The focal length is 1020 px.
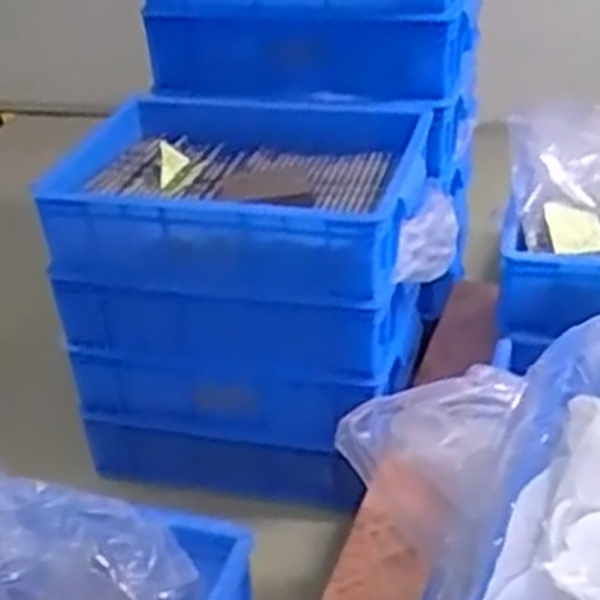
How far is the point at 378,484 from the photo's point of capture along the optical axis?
3.624 ft

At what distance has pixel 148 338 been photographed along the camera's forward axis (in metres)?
1.210

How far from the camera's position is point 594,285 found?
1.154m

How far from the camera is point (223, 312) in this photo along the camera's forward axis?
115.1cm

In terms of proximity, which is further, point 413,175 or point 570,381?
point 413,175

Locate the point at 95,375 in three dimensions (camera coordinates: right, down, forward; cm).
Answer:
(-25.5, 9.4, 126.2)

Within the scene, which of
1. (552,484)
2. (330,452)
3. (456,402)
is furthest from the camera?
(330,452)

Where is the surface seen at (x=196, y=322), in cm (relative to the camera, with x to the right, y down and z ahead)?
(-11.9, 2.6, 117.1)

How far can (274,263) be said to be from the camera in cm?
110.4

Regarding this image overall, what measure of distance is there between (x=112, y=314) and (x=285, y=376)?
226 millimetres

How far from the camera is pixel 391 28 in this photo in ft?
4.063

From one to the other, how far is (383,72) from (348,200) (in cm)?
20.0

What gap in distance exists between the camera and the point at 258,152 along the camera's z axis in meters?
1.279

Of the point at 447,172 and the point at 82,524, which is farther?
the point at 447,172

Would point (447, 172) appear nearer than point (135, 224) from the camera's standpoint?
No

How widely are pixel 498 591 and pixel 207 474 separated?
2.391ft

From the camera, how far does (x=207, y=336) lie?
1.173 m

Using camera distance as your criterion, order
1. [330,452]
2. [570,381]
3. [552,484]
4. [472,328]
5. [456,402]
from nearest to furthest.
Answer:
[552,484] → [570,381] → [456,402] → [330,452] → [472,328]

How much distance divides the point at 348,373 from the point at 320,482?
0.205 meters

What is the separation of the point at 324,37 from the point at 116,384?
0.493 m

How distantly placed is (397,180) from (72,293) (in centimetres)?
41.3

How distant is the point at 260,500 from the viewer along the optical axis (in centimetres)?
132.3

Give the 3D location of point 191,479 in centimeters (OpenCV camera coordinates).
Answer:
(-14.5, 23.9, 133.7)
